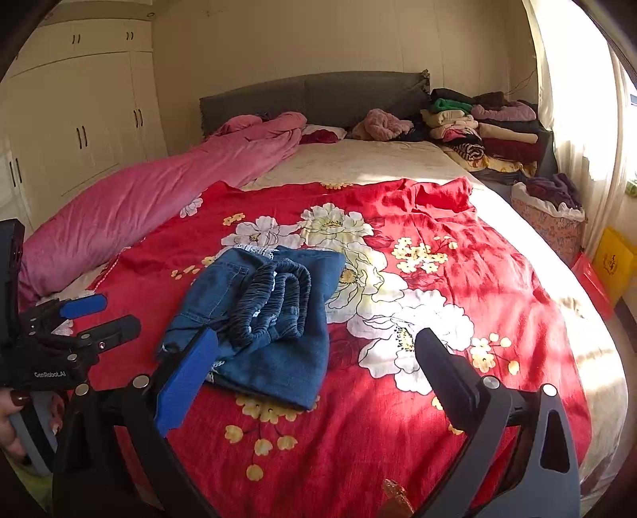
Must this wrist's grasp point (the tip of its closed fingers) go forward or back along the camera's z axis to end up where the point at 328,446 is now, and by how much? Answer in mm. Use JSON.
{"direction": "forward", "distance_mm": 34}

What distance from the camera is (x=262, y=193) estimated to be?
646 millimetres

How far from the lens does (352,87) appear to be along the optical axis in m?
1.642

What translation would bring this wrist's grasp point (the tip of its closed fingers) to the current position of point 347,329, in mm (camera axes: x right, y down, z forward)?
(34, 38, 132)

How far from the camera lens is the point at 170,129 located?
7.251 ft

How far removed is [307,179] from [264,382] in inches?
28.79

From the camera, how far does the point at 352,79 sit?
1623mm

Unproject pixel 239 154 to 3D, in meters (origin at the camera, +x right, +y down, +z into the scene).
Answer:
(-0.315, -0.439, 0.903)

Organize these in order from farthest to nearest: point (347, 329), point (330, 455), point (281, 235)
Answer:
1. point (281, 235)
2. point (347, 329)
3. point (330, 455)

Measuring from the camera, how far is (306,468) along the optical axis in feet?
0.487

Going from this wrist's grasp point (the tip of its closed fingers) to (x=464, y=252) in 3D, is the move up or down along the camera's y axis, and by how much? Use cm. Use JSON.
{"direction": "up", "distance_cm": 5.3}

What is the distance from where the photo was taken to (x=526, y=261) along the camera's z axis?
11.86 inches

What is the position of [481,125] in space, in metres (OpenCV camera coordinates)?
(1.138, -0.933, 1.196)

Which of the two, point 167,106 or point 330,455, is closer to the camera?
point 330,455

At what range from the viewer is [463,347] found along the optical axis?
221 mm

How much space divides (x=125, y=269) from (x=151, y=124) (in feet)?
8.806

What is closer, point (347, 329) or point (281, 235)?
point (347, 329)

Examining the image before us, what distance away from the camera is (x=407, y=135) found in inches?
57.39

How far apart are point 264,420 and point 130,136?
290.1 centimetres

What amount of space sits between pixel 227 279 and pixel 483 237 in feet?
1.399

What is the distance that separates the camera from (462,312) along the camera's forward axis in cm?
25.4

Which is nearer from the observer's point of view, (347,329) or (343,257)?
(347,329)

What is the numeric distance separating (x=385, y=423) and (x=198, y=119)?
114.33 inches

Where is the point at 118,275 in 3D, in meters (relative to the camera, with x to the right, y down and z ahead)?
(-0.448, 0.031, 0.422)

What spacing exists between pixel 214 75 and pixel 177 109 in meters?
0.611

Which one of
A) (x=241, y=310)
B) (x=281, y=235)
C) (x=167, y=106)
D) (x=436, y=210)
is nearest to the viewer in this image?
(x=241, y=310)

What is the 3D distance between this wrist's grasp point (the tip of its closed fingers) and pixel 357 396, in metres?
0.119
